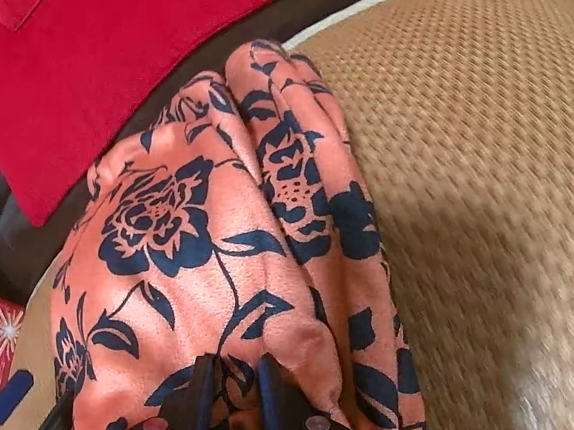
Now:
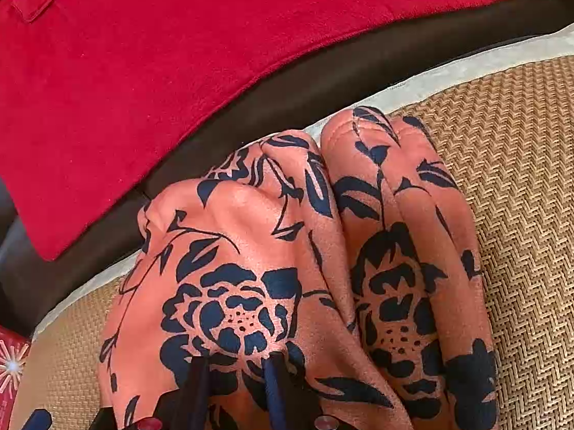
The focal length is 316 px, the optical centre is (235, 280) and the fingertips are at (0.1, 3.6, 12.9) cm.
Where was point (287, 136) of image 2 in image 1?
[198, 77]
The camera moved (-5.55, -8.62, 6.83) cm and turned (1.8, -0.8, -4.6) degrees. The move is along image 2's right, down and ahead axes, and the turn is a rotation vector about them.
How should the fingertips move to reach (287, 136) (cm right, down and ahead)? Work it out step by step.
Same point in image 1: (198, 77)
Lens distortion: too large to triangulate
Depth: about 15.0 cm
Right of the camera: about 2.7 cm
Down from the camera: about -7.5 cm
Offset = (right, down, depth) - fingertips = (2.7, -7.5, 15.0) - (0.1, 3.6, 12.9) = (2.6, -11.1, 2.1) cm
Is that point where the fingertips would close? no
